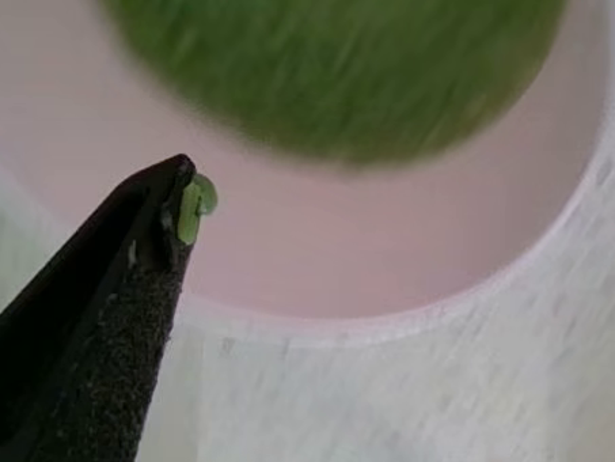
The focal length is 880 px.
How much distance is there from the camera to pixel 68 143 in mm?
193

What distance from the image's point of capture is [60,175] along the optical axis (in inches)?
7.53

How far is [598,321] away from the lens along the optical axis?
210 millimetres

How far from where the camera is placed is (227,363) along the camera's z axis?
26.3 cm

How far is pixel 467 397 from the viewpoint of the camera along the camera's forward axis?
23.5cm

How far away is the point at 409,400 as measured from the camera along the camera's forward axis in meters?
0.24

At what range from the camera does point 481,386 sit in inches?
9.12

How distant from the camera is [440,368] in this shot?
23.4cm

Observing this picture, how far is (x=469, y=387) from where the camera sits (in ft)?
0.76
